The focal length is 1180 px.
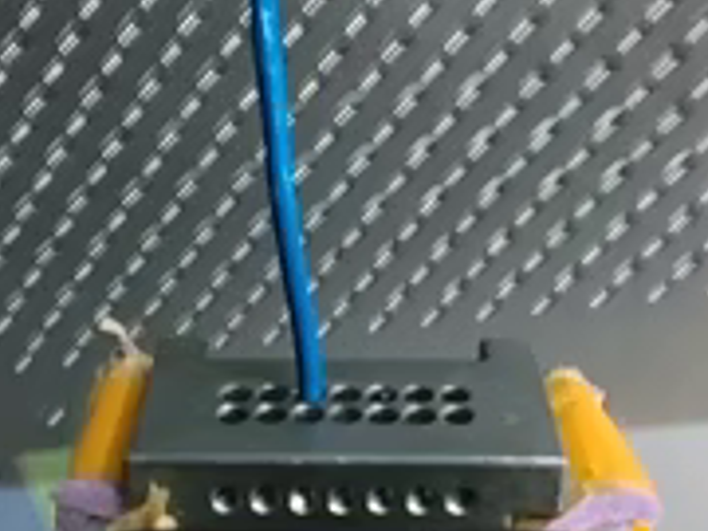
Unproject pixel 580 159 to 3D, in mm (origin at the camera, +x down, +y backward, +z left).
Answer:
(-34, -384, -73)

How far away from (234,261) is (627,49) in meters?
0.15

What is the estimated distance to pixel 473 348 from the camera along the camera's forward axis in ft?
1.42

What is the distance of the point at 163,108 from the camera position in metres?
0.38

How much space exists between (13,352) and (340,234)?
0.14 meters

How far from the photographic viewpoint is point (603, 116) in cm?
37.2

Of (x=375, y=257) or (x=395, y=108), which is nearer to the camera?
(x=395, y=108)

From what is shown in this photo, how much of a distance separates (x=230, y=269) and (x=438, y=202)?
0.08 m

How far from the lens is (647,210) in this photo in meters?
0.39

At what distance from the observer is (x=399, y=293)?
0.42 m

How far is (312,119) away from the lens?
0.38 m

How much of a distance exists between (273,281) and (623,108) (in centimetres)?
13.5

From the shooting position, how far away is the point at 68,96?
381 millimetres

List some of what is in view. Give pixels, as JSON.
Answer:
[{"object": "blue cable", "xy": [273, 60]}]

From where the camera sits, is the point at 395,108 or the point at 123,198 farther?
the point at 123,198

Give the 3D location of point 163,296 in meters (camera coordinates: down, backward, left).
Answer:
(0.011, -0.429, 0.069)

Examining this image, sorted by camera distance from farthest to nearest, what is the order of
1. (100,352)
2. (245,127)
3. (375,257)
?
(100,352)
(375,257)
(245,127)

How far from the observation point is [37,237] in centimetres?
41.7
